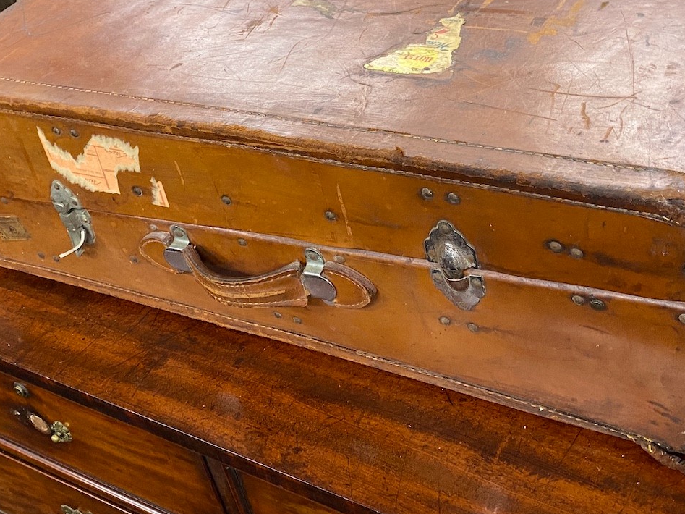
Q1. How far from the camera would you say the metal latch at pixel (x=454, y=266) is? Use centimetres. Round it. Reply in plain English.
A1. The metal latch at pixel (x=454, y=266) is at a depth of 86 cm.

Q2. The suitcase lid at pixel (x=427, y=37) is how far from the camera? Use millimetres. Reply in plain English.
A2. Looking through the camera, the suitcase lid at pixel (x=427, y=37) is about 947 mm away.

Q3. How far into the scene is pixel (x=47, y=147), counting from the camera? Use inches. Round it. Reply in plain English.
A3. Looking through the camera, pixel (x=47, y=147) is about 40 in away.

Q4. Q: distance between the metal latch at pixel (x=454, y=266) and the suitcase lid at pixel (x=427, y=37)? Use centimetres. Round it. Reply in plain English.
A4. The vector from the metal latch at pixel (x=454, y=266) to the suitcase lid at pixel (x=427, y=37) has a length of 20 cm.

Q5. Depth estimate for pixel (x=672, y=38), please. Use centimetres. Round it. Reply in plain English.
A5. From where the picture was taken, pixel (x=672, y=38) is about 88 cm away.

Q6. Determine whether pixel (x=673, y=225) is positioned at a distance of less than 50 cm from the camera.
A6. Nope

